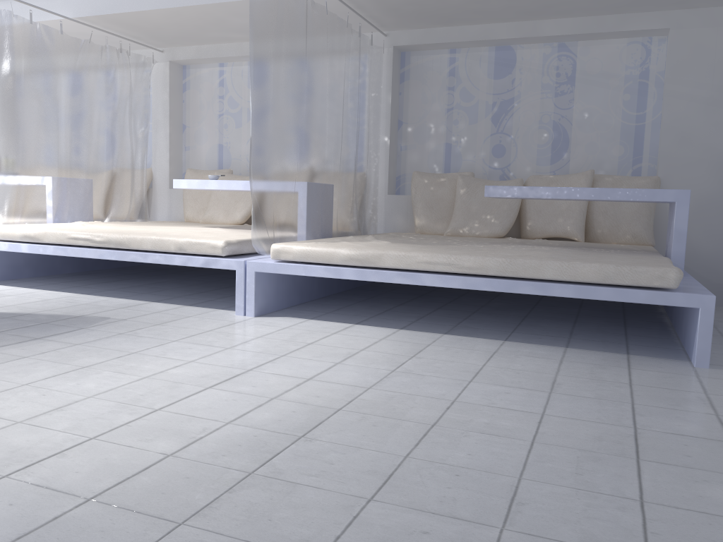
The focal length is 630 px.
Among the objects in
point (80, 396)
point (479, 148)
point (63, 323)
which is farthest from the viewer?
point (479, 148)

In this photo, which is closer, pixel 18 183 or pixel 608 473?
pixel 608 473

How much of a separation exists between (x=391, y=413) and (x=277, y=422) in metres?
0.34

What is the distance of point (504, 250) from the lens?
3.21 metres

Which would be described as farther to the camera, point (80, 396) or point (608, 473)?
point (80, 396)

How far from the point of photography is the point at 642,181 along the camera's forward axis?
437cm

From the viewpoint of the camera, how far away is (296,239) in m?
3.87

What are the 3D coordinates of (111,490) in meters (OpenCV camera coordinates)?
(-0.53, 0.47, 1.33)

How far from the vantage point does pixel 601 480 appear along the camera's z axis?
1.45 meters

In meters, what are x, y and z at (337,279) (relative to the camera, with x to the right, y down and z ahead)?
(-0.16, 0.06, 4.33)

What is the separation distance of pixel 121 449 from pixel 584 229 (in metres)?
3.73

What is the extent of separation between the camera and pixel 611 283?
8.78 ft

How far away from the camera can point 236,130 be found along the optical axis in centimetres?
585

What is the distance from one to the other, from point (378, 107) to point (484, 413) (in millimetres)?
3554

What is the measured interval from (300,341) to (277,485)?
144cm

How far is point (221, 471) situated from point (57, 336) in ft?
5.40

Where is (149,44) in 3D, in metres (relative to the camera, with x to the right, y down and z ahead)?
(-1.94, -2.07, 5.72)

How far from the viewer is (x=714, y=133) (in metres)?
4.23

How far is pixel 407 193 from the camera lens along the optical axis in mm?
5282

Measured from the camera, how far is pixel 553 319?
3584mm

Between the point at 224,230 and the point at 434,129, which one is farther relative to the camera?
the point at 434,129

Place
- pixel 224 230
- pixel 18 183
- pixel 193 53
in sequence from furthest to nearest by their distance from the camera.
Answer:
pixel 193 53 > pixel 18 183 > pixel 224 230

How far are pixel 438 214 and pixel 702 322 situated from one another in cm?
252
